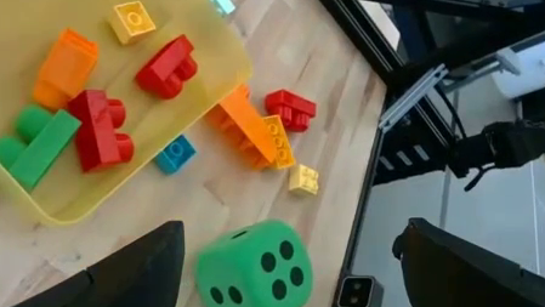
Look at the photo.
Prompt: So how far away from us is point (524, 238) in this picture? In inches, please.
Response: roughly 136.5 inches

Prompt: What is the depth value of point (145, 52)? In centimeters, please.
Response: roughly 40.2 centimeters

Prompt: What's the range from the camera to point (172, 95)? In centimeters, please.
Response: roughly 38.9 centimeters

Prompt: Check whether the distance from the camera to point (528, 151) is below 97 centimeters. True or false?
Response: true

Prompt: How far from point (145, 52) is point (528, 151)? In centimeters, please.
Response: roughly 69.2 centimeters

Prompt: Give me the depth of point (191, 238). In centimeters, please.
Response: roughly 37.9 centimeters

